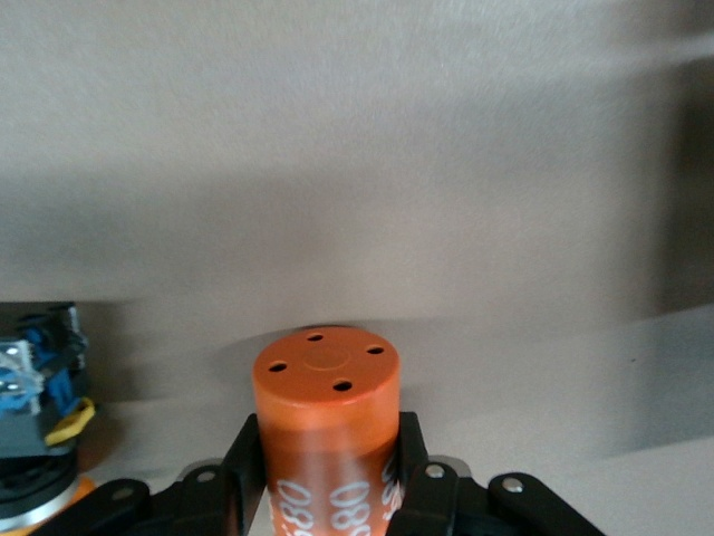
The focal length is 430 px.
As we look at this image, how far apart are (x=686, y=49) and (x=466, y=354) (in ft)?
0.416

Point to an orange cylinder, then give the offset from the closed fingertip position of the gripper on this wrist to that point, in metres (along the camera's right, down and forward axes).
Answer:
[328, 431], offset (0.002, -0.019, -0.046)

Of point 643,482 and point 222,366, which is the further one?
point 643,482

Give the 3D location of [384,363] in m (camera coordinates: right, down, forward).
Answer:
(0.007, 0.027, 0.131)

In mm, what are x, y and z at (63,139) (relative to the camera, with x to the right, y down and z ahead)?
(-87, -39, 126)

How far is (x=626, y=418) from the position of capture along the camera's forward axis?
19.3cm

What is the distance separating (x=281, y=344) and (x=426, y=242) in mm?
61

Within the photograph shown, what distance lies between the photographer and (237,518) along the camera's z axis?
0.120m

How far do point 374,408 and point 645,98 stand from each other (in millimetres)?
135

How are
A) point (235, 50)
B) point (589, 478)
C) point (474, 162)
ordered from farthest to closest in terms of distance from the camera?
1. point (589, 478)
2. point (474, 162)
3. point (235, 50)

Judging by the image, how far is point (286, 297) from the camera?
0.151 m

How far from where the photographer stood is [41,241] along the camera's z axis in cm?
13.5

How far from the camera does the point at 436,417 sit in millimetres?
178

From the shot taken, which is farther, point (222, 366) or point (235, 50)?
point (222, 366)

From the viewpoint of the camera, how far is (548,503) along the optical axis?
10.0cm

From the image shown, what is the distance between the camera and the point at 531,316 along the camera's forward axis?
0.168m

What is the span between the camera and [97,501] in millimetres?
103

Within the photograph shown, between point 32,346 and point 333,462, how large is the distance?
3.60 inches
